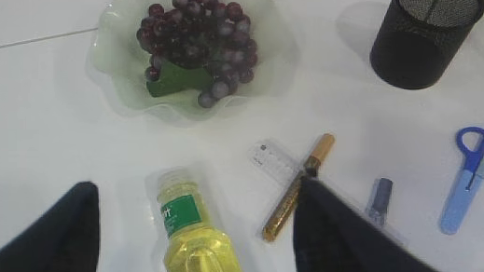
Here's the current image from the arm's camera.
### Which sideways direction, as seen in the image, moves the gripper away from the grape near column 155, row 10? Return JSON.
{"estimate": "right"}

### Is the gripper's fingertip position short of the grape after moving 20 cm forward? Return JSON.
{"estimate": true}

